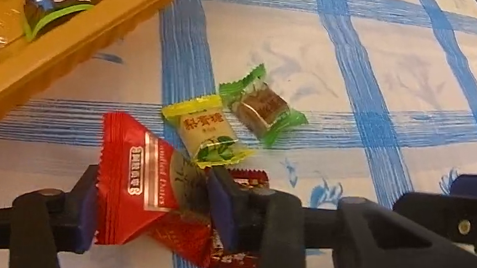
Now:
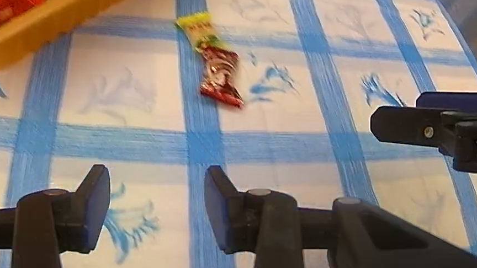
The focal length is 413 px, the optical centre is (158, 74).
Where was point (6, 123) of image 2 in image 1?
out of view
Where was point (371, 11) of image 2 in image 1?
[437, 63]
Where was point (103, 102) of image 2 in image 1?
out of view
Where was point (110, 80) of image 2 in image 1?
hidden
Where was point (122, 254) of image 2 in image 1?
out of view
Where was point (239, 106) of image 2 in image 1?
out of view
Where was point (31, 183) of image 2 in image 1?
out of view
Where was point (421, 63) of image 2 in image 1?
out of view
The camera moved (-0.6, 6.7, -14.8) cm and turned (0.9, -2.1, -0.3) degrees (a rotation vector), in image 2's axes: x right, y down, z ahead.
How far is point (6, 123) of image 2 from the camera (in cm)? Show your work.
Match in image 1: out of view, so can't triangulate
Estimated depth ~ 27.4 cm
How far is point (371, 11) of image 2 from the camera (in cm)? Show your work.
Match in image 1: (437, 63)
Lens distortion: too large to triangulate
Estimated depth ~ 41.3 cm
